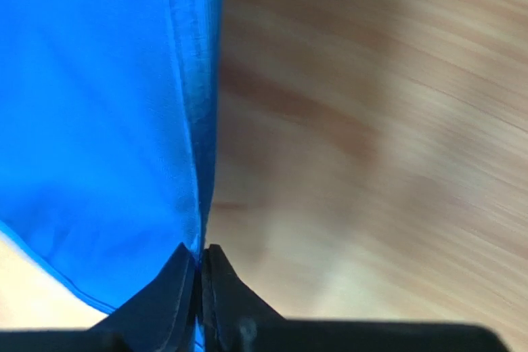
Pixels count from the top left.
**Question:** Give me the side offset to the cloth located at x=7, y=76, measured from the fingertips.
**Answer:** Something like 11.1 cm to the left.

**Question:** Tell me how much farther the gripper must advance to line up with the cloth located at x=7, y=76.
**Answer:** Approx. 13.4 cm.

